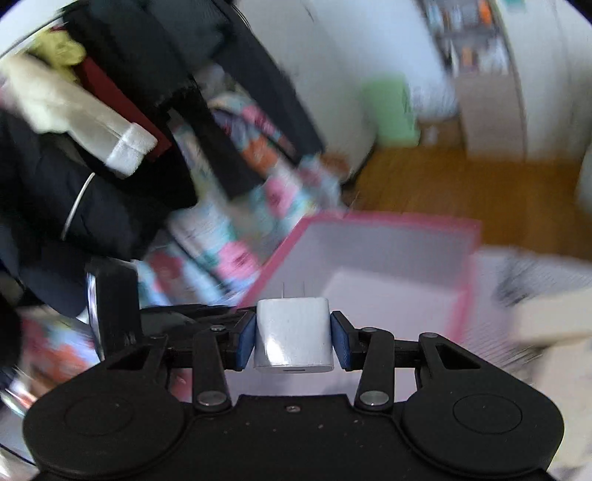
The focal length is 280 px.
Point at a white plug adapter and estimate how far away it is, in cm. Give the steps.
Position in the image: (293, 333)
Opposite edges: (292, 297), (294, 373)
Size in pixels = √((294 - 292)² + (373 - 297)²) = 76 px
Real size ≈ 3.5 cm
Depth = focal length · real size / size in pixels = 280 · 3.5 / 76 = 12.9 cm
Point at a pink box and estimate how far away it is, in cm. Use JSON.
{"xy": [389, 221], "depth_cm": 26.5}
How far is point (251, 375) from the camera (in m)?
0.308
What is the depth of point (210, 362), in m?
0.074
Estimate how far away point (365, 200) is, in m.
1.766
